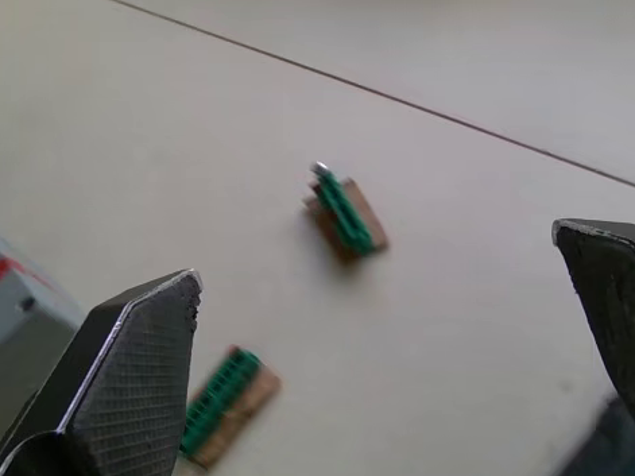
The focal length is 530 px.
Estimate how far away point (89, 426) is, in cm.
6.2
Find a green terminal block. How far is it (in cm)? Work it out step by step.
Pixel: (353, 232)
Opposite edges: (314, 168), (365, 254)
Size in pixels = √((365 - 314)² + (254 - 168)²) = 100 px
Actual size ≈ 4.8 cm
Distance = focal length × actual size / size in pixels = 530 × 4.8 / 100 = 25.4 cm
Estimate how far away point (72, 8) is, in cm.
40.6
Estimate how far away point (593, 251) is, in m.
0.088
